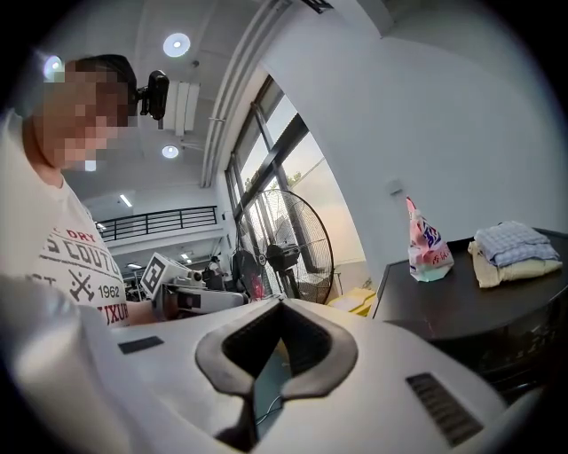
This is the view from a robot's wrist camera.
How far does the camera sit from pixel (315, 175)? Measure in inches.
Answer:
That's 60in.
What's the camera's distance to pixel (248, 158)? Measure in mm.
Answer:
I'd say 2782mm.
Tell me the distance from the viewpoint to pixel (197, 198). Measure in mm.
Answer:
It's 3924mm away.
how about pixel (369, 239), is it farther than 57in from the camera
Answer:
no
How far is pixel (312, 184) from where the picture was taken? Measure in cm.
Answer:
Roughly 159cm.
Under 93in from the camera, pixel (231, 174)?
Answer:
no
